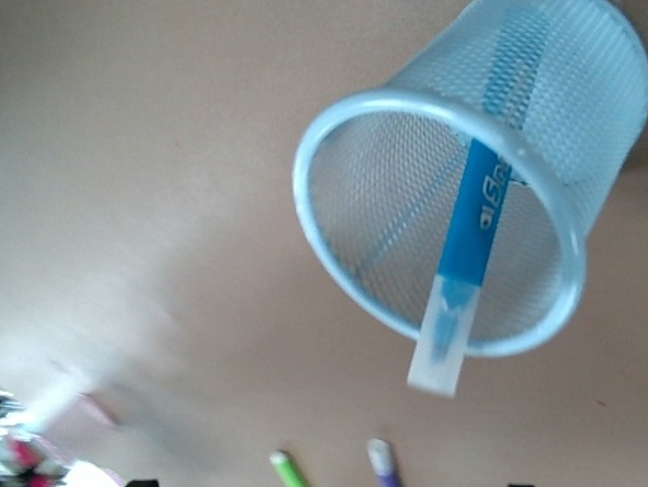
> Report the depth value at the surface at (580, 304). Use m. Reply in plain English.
The depth at the surface at (580, 304) is 0.268 m.
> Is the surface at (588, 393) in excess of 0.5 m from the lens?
no
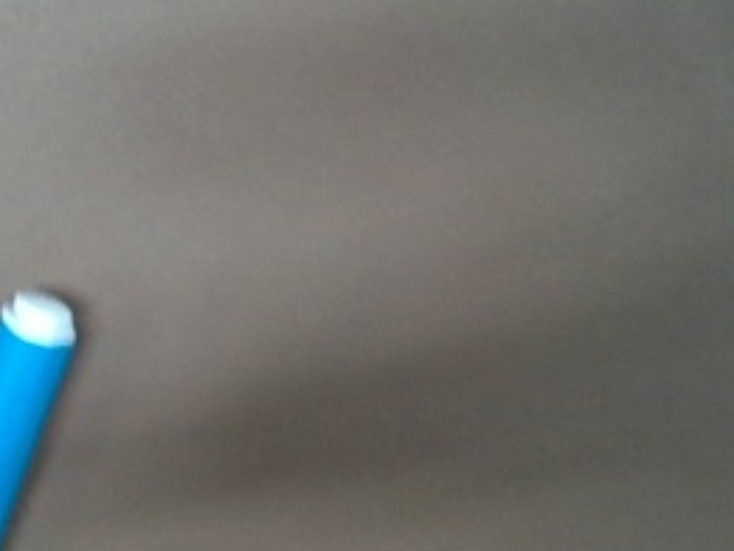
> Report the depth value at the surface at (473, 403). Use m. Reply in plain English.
The depth at the surface at (473, 403) is 0.235 m.
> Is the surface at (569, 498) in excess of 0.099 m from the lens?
yes
